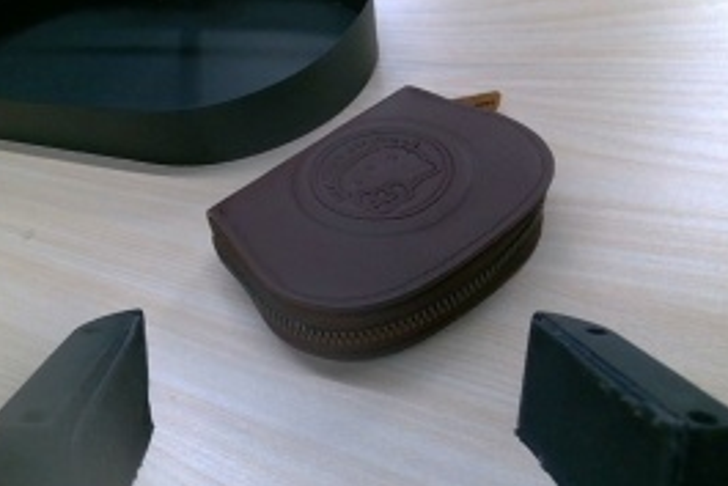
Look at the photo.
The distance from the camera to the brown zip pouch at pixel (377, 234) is 18cm.
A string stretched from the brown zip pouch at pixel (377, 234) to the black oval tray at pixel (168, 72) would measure 21cm.
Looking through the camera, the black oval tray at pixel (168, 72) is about 33cm away.
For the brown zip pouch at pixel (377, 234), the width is 11cm.
